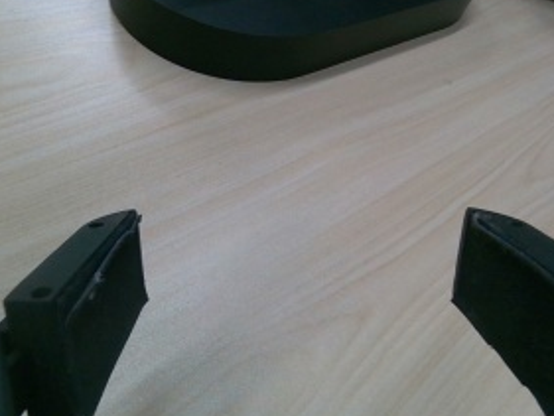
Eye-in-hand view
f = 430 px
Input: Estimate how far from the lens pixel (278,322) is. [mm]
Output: Roughly 163 mm.
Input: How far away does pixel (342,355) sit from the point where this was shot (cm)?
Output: Looks like 16.1 cm.
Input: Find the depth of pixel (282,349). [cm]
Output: Its depth is about 15.7 cm.
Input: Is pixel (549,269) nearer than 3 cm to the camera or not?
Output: no
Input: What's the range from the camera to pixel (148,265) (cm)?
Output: It's 16.2 cm away.
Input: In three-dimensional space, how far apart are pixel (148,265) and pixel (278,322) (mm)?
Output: My estimate is 54 mm.
